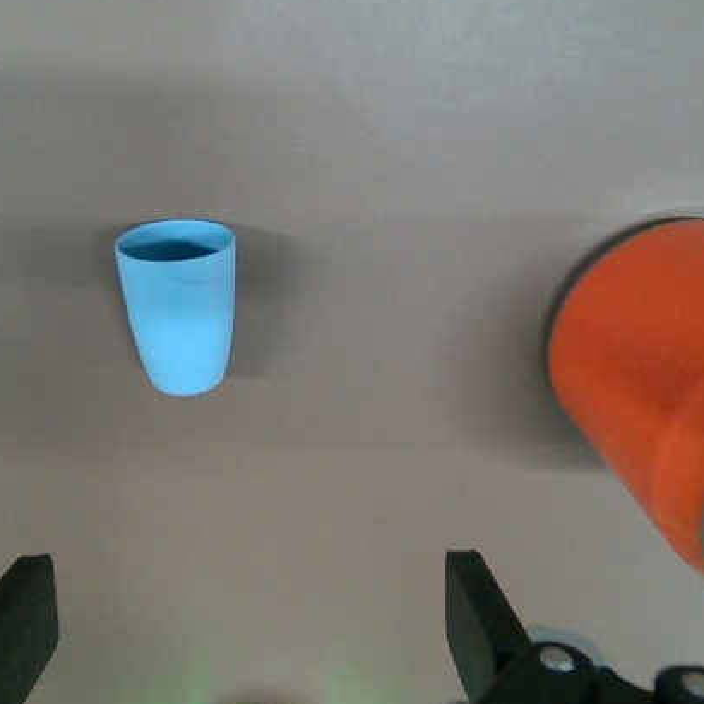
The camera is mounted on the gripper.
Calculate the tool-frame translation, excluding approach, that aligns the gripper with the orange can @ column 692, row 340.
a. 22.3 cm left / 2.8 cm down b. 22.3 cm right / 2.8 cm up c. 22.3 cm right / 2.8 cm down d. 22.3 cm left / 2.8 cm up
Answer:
b. 22.3 cm right / 2.8 cm up
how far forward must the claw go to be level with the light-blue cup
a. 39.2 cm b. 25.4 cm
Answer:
b. 25.4 cm
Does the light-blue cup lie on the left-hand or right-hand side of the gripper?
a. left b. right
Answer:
a. left
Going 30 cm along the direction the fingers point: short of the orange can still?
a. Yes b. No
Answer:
b. No
